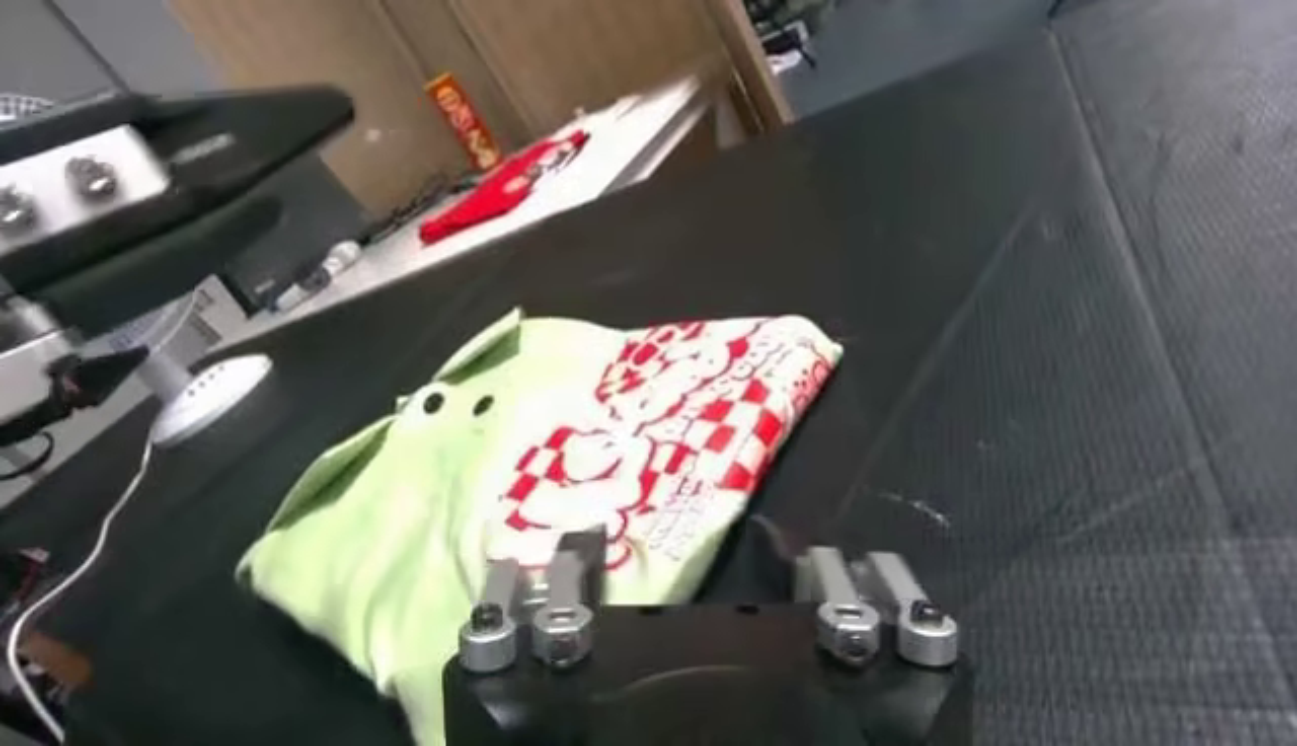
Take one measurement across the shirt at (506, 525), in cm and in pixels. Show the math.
True span: about 23.8 cm
Edge pixels: (340, 654), (777, 317)
Span in the image = sqrt((777 - 340)^2 + (654 - 317)^2) = 552 px
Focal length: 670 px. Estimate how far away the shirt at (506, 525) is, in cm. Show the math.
Depth = focal length * true span / span in the image = 670 * 23.8 / 552 = 28.9 cm
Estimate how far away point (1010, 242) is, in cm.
29.8
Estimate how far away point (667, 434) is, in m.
0.28
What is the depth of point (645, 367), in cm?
32.3
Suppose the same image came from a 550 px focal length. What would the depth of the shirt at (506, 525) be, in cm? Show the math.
Depth = focal length * true span / span in the image = 550 * 23.8 / 552 = 23.7 cm
